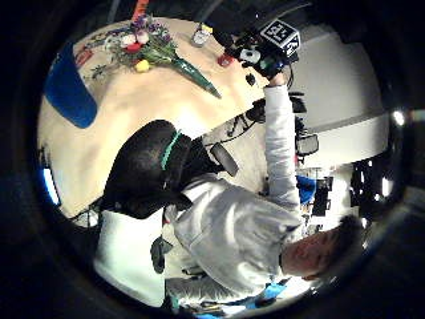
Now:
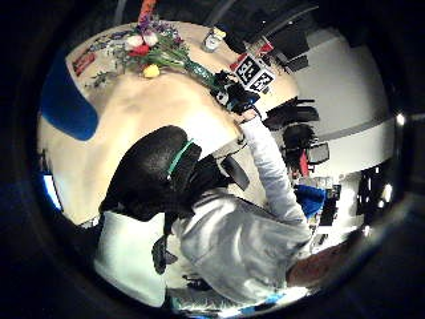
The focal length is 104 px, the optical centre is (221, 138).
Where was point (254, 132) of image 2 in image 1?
moved
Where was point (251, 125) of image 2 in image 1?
moved
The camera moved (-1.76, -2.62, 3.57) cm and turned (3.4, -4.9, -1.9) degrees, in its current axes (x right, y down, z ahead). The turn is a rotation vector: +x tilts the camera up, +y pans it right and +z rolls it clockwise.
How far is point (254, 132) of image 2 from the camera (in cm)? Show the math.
Match in image 1: it moved, so can't triangulate
Depth ~ 39.4 cm
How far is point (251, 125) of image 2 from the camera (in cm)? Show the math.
Match in image 1: it moved, so can't triangulate
Depth ~ 39.6 cm
